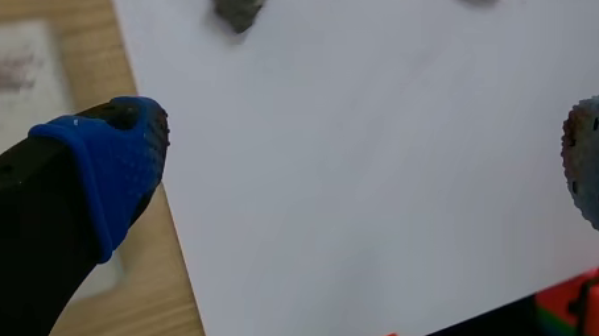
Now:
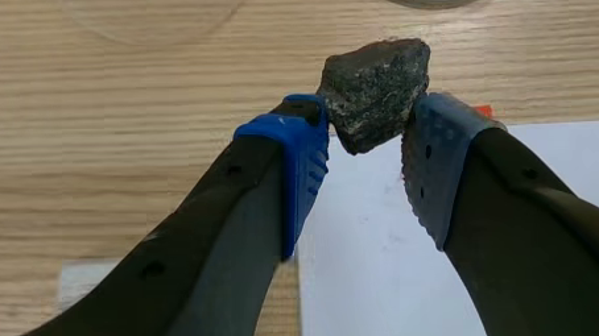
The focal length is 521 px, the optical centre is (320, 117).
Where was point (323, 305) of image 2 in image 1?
[154, 55]
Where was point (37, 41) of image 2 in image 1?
out of view
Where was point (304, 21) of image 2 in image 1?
out of view
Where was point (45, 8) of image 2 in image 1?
out of view
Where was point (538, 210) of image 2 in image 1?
on the gripper
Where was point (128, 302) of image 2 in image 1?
on the gripper
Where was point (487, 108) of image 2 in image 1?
out of view
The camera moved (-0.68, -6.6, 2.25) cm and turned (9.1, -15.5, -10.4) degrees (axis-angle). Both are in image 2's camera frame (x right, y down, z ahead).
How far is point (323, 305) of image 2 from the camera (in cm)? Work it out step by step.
In image 1: (154, 55)
Lens distortion: small
Corrected for the turn = (154, 55) rotated by (-9.1, 15.5, 10.4) degrees = (306, 124)
Parallax in y = 124 − 305 = -181 px
Pixels from centre = 124 − 117 = 7 px
Depth = (focal length × move down − pixels from centre × move ahead) / parallax = (521 × (-6.6) − 7 × 2.25) / (-181) = (-3438.6 − 15.75) / (-181) = -3454.35 / (-181) = 19.1 cm
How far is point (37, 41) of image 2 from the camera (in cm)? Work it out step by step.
In image 1: out of view, so can't triangulate
Depth ≈ 20.4 cm
